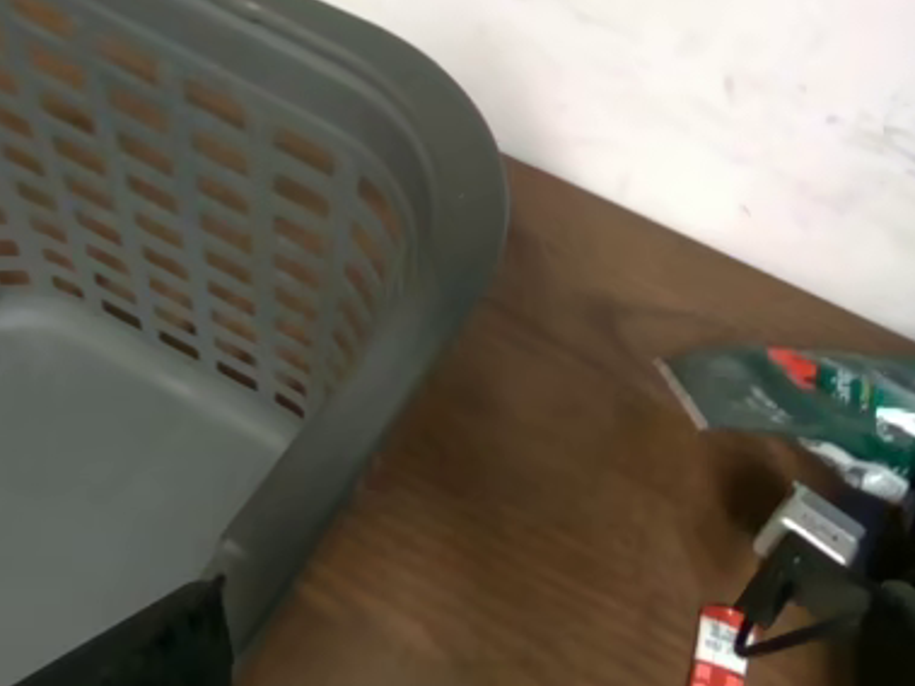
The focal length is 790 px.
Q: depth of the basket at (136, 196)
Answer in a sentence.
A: Along the camera's viewing axis, the basket at (136, 196) is 334mm out.
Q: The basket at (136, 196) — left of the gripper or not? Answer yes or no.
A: Yes
